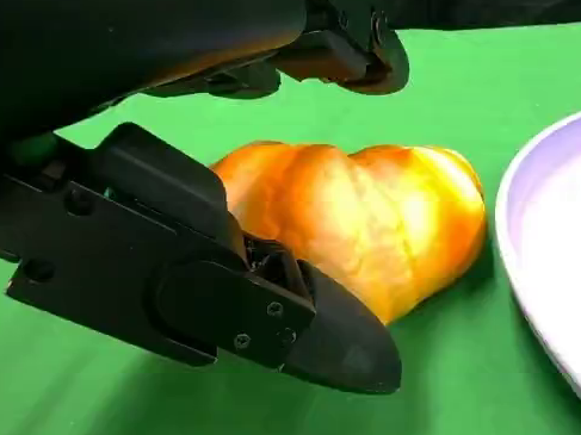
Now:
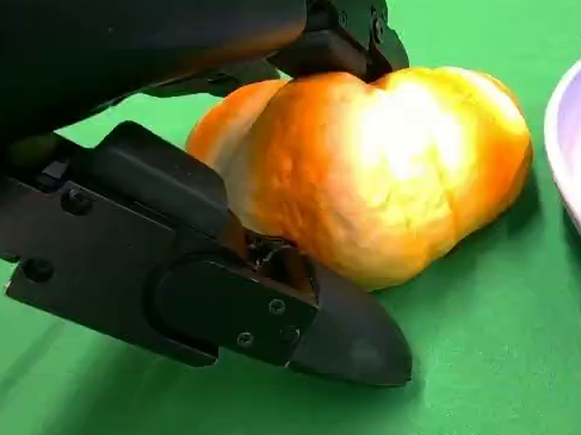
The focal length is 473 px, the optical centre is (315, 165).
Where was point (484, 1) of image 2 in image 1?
[459, 61]
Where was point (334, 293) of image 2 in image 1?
on the gripper
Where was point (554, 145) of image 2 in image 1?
[503, 221]
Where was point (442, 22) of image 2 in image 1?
[419, 79]
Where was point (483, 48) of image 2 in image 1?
[455, 109]
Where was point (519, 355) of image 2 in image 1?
[468, 406]
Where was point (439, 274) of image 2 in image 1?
[404, 329]
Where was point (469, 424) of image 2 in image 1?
out of view
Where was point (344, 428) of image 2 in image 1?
out of view
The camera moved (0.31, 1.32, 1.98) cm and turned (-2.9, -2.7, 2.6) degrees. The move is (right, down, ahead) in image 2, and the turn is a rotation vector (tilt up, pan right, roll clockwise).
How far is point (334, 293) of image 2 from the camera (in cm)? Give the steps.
Same point in image 1: it moves with the camera, so can't triangulate
Estimated depth: about 9.2 cm
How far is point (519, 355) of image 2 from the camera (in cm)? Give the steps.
Same point in image 1: (468, 406)
Lens distortion: small
Corrected for the turn = (468, 406) rotated by (2.9, 2.7, -2.6) degrees = (499, 373)
Parallax in x = 499 - 519 = -20 px
Pixels from centre = 499 - 315 = 184 px
Depth = (focal length * move right - pixels from centre * move ahead) / parallax = (473 * 0.31 - 184 * 1.98) / (-20) = (146.63 - 364.32) / (-20) = -217.69 / (-20) = 10.9 cm
